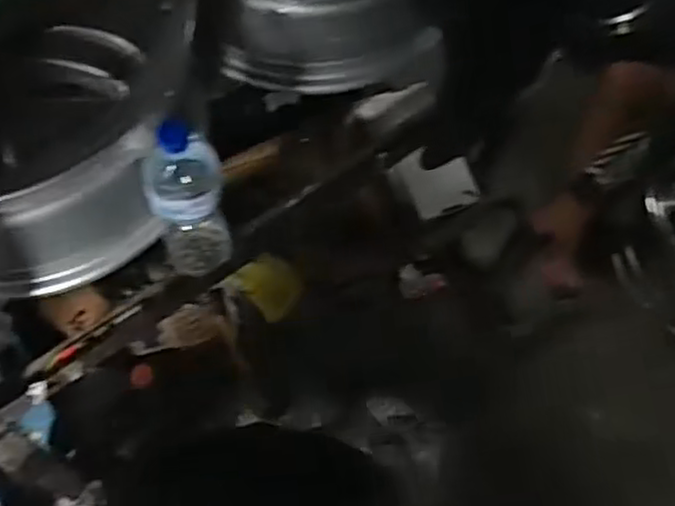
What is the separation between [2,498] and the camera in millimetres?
1317

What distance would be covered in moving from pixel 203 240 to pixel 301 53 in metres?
0.271

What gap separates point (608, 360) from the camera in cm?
174.5

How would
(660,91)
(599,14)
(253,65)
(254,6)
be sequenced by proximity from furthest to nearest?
(599,14) → (660,91) → (253,65) → (254,6)

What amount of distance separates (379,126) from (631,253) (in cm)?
86.2

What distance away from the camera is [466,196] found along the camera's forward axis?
117.8 centimetres

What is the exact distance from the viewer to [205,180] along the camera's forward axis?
2.405 ft

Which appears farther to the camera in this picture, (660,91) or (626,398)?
(626,398)

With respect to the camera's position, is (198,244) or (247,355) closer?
(198,244)

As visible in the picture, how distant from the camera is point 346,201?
115.5cm

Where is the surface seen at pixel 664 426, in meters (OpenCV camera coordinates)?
(0.772, 0.410, 1.701)

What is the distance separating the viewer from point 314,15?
864 millimetres

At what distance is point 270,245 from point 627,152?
2.917 feet

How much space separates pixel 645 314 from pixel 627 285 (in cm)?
8.0

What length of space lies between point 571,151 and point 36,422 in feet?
3.889

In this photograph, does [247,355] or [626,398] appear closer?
[247,355]

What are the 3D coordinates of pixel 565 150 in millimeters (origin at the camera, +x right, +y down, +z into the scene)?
(476, -214, 1496)

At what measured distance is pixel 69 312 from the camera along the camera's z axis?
1356 mm

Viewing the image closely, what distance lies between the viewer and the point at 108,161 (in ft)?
2.480

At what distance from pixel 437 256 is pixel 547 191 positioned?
275mm

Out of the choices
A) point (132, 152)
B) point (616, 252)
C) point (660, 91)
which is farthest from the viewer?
point (616, 252)

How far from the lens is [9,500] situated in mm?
1338

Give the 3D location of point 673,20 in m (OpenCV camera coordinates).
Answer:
(1.026, -0.711, 2.201)
